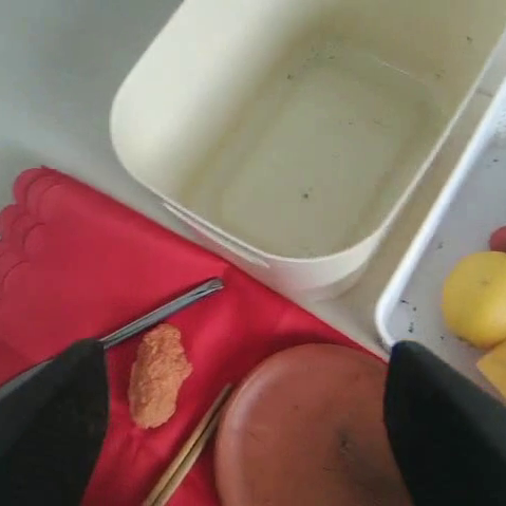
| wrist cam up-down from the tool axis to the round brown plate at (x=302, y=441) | 18.2 cm down |
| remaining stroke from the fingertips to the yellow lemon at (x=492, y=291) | 18.6 cm |
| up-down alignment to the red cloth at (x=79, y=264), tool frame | 9.9 cm down |
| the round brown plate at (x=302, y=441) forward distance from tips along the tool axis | 18.1 cm |
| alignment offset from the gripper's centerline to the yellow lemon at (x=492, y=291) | 15.2 cm to the right and 7.2 cm down |
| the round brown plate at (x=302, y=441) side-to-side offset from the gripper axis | 3.9 cm to the right |
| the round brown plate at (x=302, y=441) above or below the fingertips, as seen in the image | below |
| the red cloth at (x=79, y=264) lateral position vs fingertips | 13.3 cm to the left |
